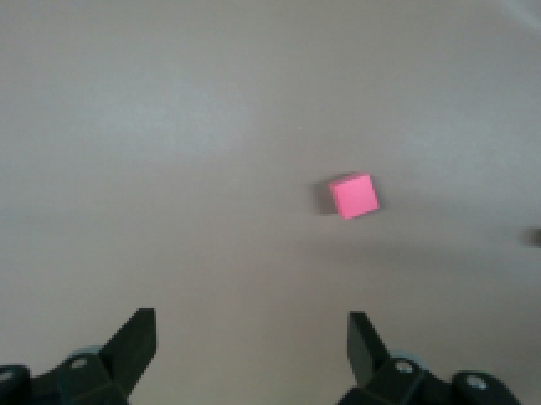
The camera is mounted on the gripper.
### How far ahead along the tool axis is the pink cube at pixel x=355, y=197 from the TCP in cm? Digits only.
37.8

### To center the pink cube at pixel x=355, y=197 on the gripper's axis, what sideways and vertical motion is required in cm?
right: 14.4, then up: 4.4

